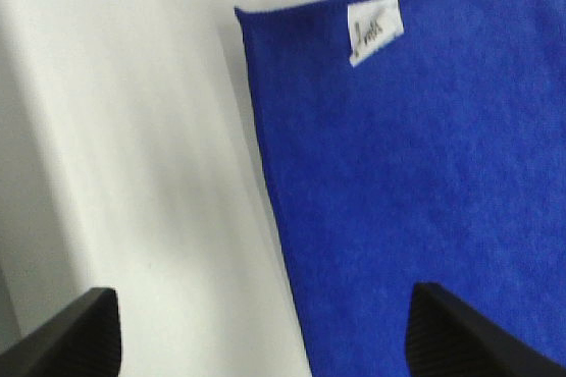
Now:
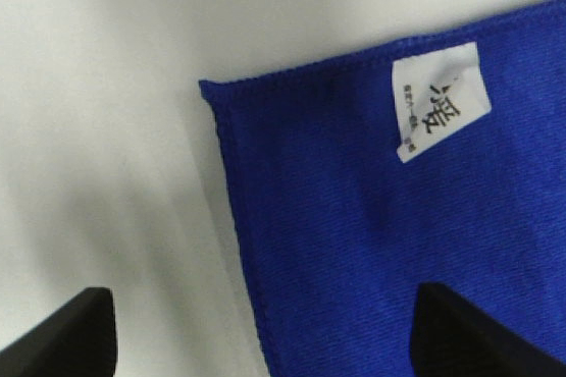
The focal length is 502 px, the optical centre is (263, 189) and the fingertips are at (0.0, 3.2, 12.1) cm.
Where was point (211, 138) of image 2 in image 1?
[239, 47]
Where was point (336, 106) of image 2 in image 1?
[313, 33]
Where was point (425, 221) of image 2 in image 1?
[369, 111]
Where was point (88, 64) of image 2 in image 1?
[166, 0]
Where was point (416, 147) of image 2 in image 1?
[359, 54]
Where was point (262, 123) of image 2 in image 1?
[270, 40]
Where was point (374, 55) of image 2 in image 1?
[336, 1]
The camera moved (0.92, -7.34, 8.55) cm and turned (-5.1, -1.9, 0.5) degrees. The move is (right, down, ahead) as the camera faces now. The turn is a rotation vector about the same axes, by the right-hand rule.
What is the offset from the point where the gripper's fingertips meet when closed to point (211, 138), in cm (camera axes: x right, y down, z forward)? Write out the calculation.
Same point in image 1: (239, 47)
Lens distortion: small
With the camera's turn undone = (239, 47) rotated by (5.1, 1.9, -0.5) degrees = (254, -2)
Shift in y = -2 - 138 = -140 px
Pixels from centre = -2 - 189 = -191 px
Depth = (focal length * move down - pixels from centre * move ahead) / shift = (502 * (-7.34) - (-191) * 8.55) / (-140) = (-3684.68 - (-1633.05)) / (-140) = -2051.63 / (-140) = 14.7 cm
Right of the camera = (x - centre x) * depth / focal length = (211 - 263) * 14.7 / 502 = -1.5 cm
Down from the camera = (y - centre y) * depth / focal length = (138 - 189) * 14.7 / 502 = -1.5 cm
From the fingertips = (right, down, depth) - fingertips = (-1.5, -1.5, 14.7) - (0.0, 3.2, 12.1) = (-1.5, -4.7, 2.6) cm
Between the fingers? no
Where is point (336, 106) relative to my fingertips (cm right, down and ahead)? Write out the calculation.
Same point in image 1: (313, 33)
Lens distortion: small
With the camera's turn undone = (313, 33) rotated by (5.1, 1.9, -0.5) degrees = (330, -19)
Shift in y = -19 - 106 = -125 px
Pixels from centre = -19 - 189 = -208 px
Depth = (focal length * move down - pixels from centre * move ahead) / shift = (502 * (-7.34) - (-208) * 8.55) / (-125) = (-3684.68 - (-1778.4)) / (-125) = -1906.28 / (-125) = 15.3 cm
Right of the camera = (x - centre x) * depth / focal length = (336 - 263) * 15.3 / 502 = 2.2 cm
Down from the camera = (y - centre y) * depth / focal length = (106 - 189) * 15.3 / 502 = -2.5 cm
From the fingertips = (right, down, depth) - fingertips = (2.2, -2.5, 15.3) - (0.0, 3.2, 12.1) = (2.2, -5.7, 3.2) cm
Between the fingers? no
